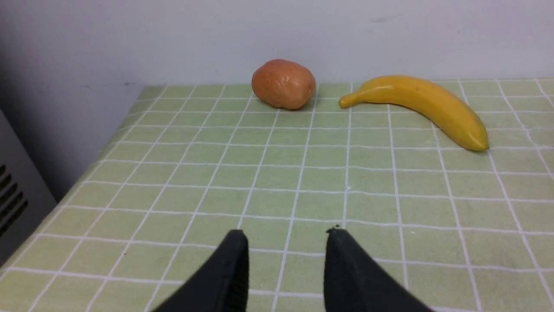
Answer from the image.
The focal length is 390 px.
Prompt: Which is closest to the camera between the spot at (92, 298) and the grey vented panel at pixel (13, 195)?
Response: The spot at (92, 298).

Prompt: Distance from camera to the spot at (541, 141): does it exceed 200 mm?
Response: Yes.

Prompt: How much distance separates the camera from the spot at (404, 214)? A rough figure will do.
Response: Around 346 mm.

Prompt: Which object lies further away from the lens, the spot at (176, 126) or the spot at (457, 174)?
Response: The spot at (176, 126).

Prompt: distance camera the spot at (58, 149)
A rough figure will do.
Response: Around 750 mm.

